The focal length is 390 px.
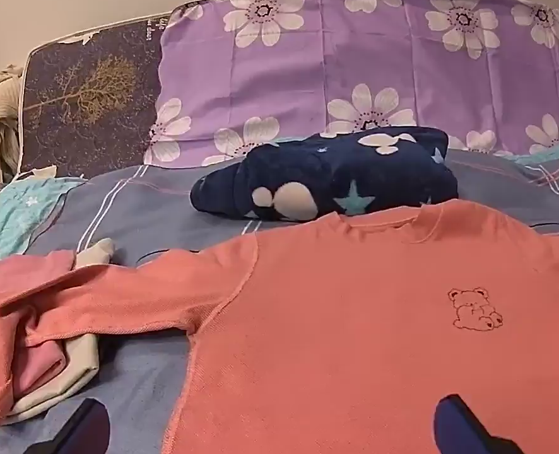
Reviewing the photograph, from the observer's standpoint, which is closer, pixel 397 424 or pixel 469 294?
pixel 397 424

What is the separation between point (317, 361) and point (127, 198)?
20.85 inches

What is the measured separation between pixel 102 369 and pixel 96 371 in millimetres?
21

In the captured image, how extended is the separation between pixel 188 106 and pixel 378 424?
0.99 metres

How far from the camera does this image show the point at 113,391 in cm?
28.3

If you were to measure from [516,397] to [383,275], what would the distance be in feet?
0.59

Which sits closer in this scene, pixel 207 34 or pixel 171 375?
pixel 171 375

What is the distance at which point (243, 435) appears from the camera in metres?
0.23

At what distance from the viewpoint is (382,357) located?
0.931 feet

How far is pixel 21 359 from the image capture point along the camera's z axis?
0.31 metres

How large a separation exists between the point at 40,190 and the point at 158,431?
0.64m

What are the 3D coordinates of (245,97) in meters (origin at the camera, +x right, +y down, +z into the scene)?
(-0.091, -0.356, 1.021)

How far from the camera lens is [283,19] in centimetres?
101.7

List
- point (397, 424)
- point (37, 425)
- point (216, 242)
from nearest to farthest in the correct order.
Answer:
point (397, 424) → point (37, 425) → point (216, 242)

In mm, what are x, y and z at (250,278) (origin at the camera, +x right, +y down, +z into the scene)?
(-29, 52, 393)

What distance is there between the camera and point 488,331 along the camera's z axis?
11.52 inches

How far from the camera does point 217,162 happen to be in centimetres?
98.1

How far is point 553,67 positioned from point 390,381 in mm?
1217

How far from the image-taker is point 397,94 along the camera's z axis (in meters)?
0.99

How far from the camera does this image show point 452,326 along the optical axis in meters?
0.30

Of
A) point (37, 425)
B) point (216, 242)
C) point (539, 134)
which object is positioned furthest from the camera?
point (539, 134)

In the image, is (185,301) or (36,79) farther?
(36,79)

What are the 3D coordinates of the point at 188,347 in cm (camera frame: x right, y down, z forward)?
(-8.0, 10.4, 32.3)
